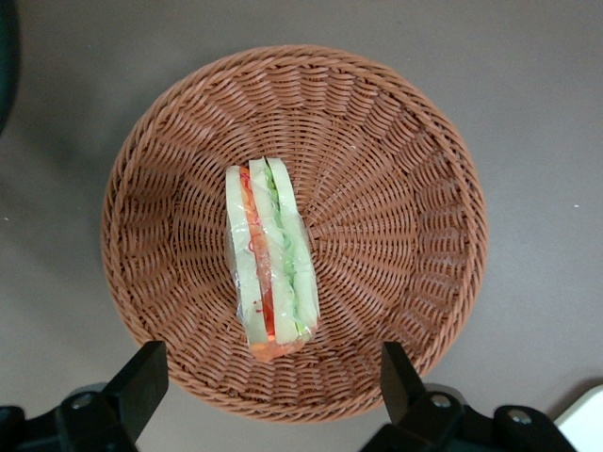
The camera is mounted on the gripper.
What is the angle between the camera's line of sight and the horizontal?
82°
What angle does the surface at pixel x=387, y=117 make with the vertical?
30°
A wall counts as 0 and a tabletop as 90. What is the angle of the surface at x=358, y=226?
85°
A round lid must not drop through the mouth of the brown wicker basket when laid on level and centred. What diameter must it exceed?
10.7 inches
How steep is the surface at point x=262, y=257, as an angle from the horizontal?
44°
